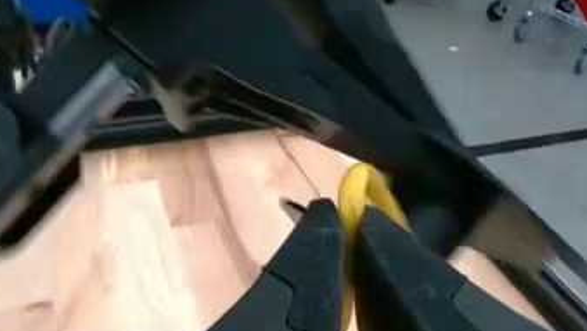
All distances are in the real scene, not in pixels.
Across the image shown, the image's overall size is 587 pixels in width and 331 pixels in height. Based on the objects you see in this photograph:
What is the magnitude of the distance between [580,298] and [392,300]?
0.37 meters

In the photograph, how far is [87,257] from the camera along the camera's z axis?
0.41m

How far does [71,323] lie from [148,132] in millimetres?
214

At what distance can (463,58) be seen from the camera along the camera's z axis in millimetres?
2748

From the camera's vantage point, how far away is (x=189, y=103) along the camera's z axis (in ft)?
0.41

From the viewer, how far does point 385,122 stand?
134 millimetres

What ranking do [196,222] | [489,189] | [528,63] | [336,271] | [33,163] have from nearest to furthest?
[336,271], [33,163], [489,189], [196,222], [528,63]

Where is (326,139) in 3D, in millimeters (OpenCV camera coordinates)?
(8, -7, 138)

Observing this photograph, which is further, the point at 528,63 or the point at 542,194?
the point at 528,63

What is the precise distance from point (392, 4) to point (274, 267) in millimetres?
3452

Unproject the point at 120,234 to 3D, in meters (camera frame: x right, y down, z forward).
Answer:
(-0.132, 0.052, 0.431)

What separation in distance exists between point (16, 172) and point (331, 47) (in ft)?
0.25

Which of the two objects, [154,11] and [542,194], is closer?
[154,11]

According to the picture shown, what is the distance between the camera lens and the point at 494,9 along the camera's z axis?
324.5 cm

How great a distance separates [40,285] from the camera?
1.258 ft

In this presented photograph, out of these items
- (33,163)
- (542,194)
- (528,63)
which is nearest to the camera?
(33,163)

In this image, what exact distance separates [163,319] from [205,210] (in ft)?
0.37

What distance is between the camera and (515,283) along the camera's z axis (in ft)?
1.38

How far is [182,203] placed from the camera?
468 millimetres

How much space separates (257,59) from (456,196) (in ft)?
0.20

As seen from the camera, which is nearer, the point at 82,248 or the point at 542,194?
the point at 82,248

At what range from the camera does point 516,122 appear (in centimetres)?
224.6

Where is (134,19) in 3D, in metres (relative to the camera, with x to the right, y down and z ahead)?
(-0.034, -0.031, 0.116)
